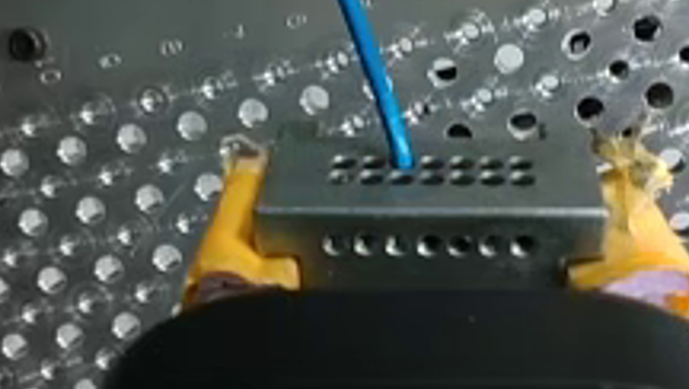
- the spot at pixel (116, 119)–the connector located at (425, 176) distance: 202 millimeters
- viewer distance to the spot at pixel (346, 259): 119 millimeters
- the connector located at (425, 176) distance from lens: 121 millimeters
- estimated depth of the spot at pixel (684, 20): 262 millimeters
- the spot at pixel (135, 294) camera distance: 321 millimeters
- extra depth of the spot at pixel (655, 135) over the spot at pixel (400, 231): 156 millimeters
- the spot at pixel (661, 74)–the spot at pixel (346, 259) distance: 179 millimeters
